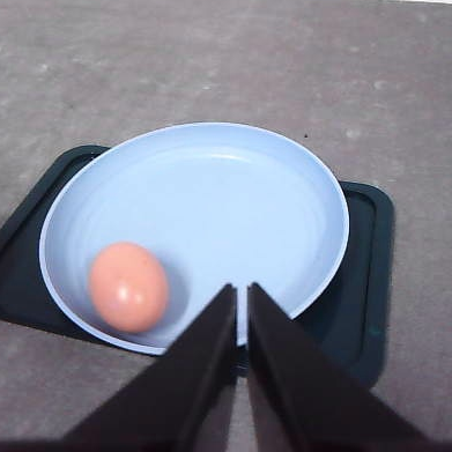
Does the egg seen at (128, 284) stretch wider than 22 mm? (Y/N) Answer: Y
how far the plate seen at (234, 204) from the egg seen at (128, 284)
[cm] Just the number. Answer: 11.4
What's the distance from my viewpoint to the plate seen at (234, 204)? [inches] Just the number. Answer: 14.9
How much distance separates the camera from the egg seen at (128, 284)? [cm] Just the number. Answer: 28.9
